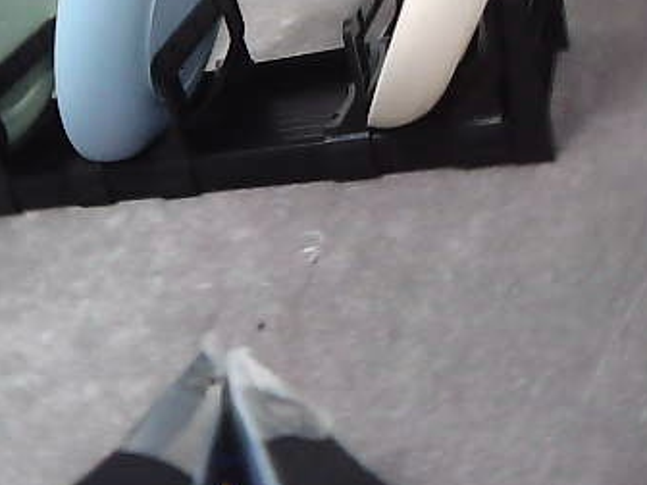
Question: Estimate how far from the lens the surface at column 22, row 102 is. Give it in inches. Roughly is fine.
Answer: 20 in.

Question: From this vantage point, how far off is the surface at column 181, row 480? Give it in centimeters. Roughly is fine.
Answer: 9 cm.

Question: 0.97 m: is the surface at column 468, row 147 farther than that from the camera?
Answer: No.

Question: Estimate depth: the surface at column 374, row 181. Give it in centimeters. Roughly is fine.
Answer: 42 cm.

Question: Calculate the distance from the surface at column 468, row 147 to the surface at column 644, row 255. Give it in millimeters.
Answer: 97 mm.

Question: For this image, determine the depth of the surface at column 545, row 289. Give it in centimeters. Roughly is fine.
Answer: 33 cm.

